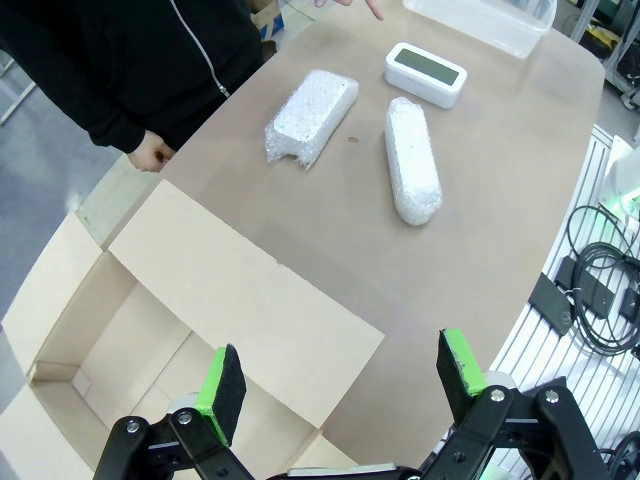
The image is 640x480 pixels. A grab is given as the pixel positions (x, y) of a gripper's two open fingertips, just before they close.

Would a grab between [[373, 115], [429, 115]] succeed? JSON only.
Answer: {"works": false, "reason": "off_balance"}

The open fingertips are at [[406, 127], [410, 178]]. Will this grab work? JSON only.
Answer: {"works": false, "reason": "too_narrow"}

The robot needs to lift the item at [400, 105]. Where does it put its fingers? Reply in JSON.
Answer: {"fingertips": [[378, 157], [439, 160]]}

